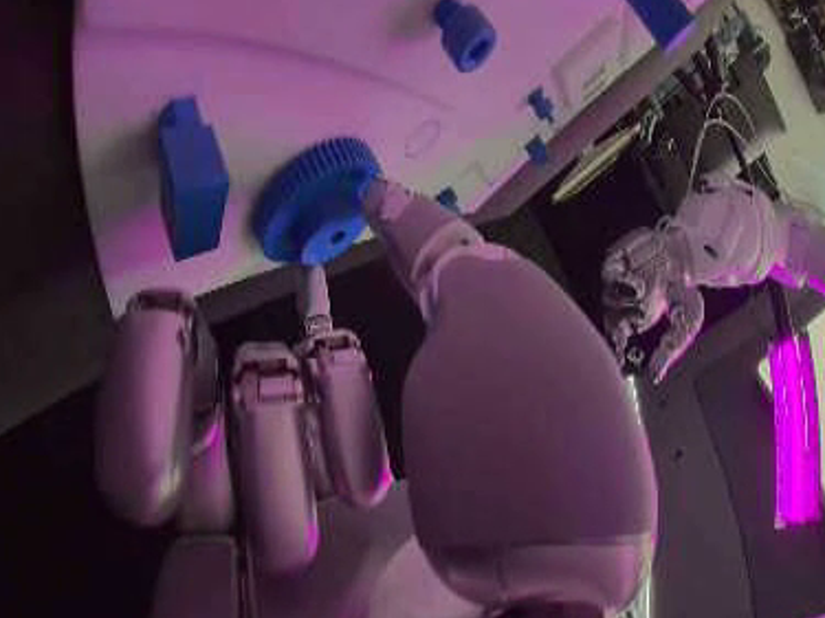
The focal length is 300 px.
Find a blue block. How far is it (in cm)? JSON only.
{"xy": [192, 177], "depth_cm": 5.1}
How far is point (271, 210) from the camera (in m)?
0.107
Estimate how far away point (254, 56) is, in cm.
6.0
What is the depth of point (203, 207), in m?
0.057
